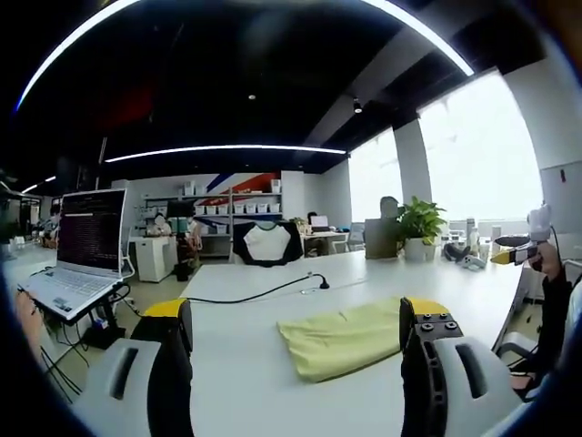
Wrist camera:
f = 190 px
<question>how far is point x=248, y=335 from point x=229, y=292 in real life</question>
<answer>about 30.6 cm</answer>
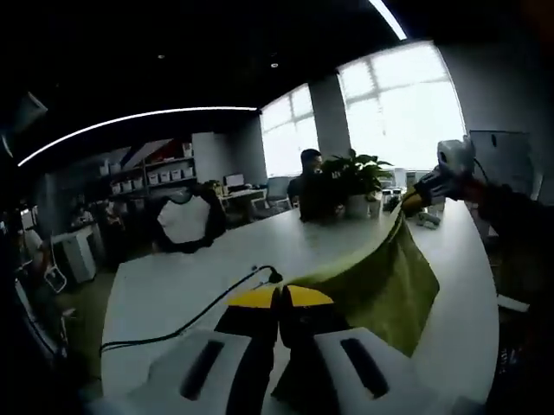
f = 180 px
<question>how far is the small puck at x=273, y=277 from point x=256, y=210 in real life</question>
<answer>about 258.9 cm</answer>
